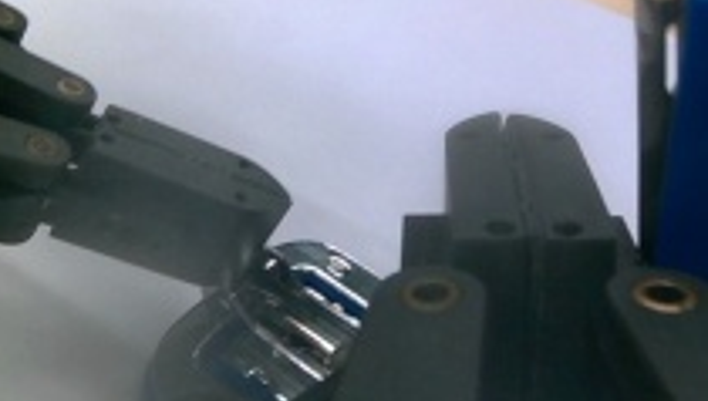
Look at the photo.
Query: Along the viewing direction, how far away is the spot at pixel column 406, row 298? Measure in mm.
Result: 69
Query: depth of the shiny magazine seen at column 291, row 311
Measure in mm.
Result: 161
Query: Which is the closer of the two, the spot at pixel column 271, row 328 or the spot at pixel column 247, row 38?
Result: spot at pixel column 271, row 328
Query: how far away is the spot at pixel column 318, row 251 from the camera in this shot
Measure in mm.
Result: 180
Query: Report the depth value at the spot at pixel column 214, row 382. Measure in mm.
Result: 159
Query: I want to know how far the spot at pixel column 214, row 382 is from the shiny magazine seen at column 291, row 311. Measure in mm.
Result: 21
Query: what depth is the spot at pixel column 190, row 335 at
Measure in mm.
Result: 166
